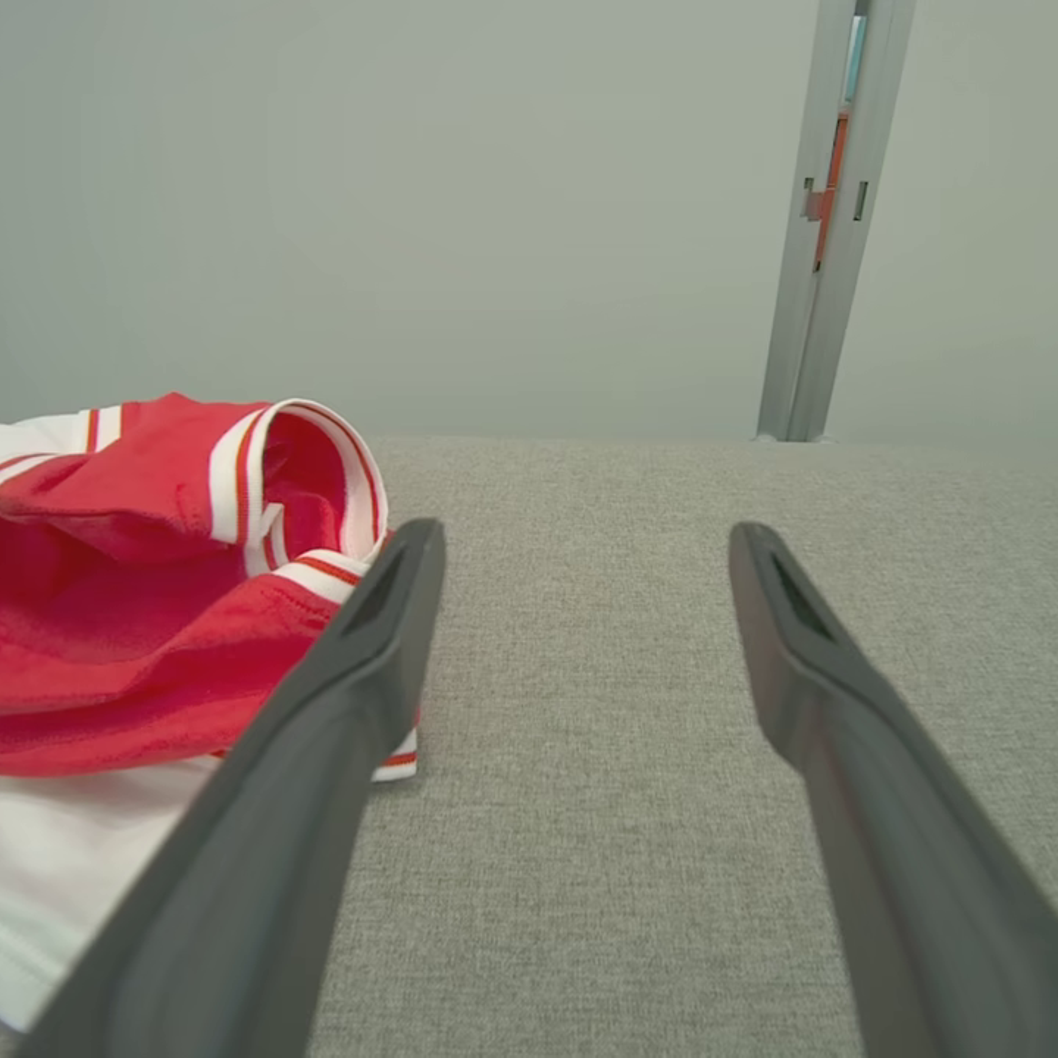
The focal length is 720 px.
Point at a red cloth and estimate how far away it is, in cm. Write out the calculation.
Location: (71, 634)
Opposite edges: (60, 454), (112, 767)
Apparent size = √((112 − 60)² + (767 − 454)²) = 317 px
Physical size ≈ 9.3 cm
Depth = focal length × physical size / apparent size = 720 × 9.3 / 317 = 21.1 cm
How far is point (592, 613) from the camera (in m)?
0.306
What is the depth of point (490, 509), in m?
0.384
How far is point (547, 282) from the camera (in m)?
0.714
